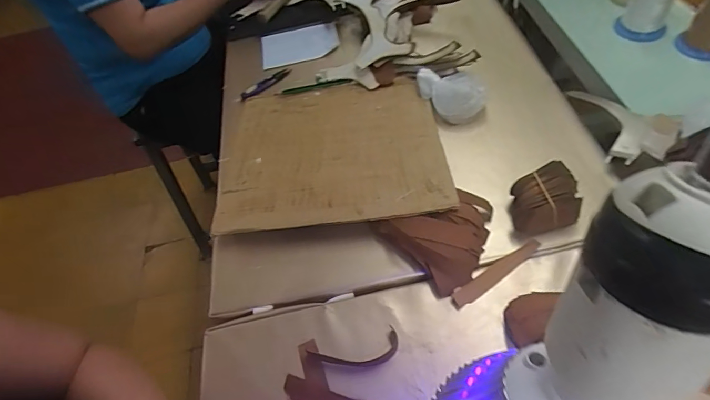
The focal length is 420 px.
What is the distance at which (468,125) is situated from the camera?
0.59 meters

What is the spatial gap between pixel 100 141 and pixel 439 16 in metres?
1.41

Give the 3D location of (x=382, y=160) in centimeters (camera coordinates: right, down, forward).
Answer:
(3.6, -5.2, 55.2)

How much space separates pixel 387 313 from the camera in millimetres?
448

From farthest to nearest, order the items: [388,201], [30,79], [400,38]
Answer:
[30,79], [400,38], [388,201]

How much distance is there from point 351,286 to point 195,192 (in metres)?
1.22

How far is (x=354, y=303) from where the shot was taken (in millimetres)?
466

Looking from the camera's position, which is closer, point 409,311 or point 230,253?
point 409,311

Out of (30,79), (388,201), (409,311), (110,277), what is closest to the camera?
(409,311)

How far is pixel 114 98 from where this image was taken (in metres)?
0.85

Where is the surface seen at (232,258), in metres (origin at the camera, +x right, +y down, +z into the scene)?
(-0.153, 0.073, 0.519)

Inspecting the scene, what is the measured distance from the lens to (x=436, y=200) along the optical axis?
49.3cm

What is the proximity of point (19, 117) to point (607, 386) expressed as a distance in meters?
1.99

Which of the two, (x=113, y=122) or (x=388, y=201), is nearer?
(x=388, y=201)

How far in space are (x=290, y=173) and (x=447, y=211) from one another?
21.6cm

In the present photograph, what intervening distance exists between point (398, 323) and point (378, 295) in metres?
0.04

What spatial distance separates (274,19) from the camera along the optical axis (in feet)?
2.53

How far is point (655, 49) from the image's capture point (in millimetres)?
618

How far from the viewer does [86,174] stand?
1.66 m

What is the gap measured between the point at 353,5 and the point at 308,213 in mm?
431

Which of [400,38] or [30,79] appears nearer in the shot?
[400,38]

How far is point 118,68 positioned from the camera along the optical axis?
819 mm

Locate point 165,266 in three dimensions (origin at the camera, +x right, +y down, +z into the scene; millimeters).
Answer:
(-601, 212, 1322)
